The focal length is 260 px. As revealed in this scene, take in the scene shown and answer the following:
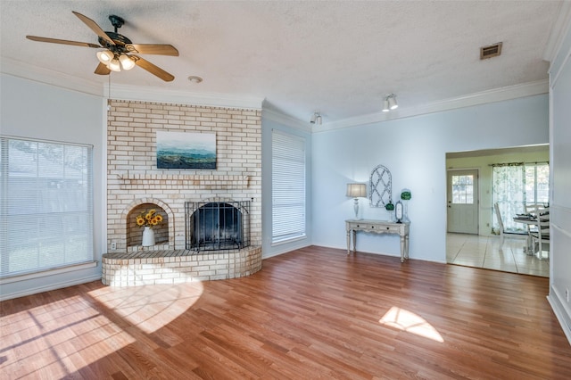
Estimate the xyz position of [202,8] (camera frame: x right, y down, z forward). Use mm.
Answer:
(-731, -1609, 2277)

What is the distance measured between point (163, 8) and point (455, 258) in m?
6.04

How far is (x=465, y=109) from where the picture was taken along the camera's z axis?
4.50 meters

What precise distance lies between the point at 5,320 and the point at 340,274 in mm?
4030

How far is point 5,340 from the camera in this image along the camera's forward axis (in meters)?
2.32

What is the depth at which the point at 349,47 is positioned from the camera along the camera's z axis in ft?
9.50

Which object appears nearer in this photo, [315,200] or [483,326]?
[483,326]

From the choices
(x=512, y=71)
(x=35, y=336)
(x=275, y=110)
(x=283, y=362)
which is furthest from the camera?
(x=275, y=110)

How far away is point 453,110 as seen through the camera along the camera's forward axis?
181 inches

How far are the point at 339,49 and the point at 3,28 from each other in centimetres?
346

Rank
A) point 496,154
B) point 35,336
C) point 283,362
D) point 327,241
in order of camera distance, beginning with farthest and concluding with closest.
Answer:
1. point 496,154
2. point 327,241
3. point 35,336
4. point 283,362

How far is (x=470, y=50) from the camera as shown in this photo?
298 cm

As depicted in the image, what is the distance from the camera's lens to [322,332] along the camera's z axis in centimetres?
242

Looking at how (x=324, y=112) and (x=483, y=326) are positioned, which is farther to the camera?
(x=324, y=112)

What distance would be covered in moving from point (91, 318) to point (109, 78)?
318 cm

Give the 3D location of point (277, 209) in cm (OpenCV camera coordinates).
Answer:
(-18, 41, 543)

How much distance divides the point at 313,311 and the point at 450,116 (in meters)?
4.18

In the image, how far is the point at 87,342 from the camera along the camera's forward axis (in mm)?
2266

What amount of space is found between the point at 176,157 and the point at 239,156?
3.40ft

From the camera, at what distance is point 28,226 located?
331 centimetres

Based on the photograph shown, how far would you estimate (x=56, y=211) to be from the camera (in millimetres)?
3535

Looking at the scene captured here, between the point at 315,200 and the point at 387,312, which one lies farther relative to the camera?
the point at 315,200

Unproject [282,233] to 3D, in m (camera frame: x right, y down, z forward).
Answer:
(-0.07, 0.94, 5.57)
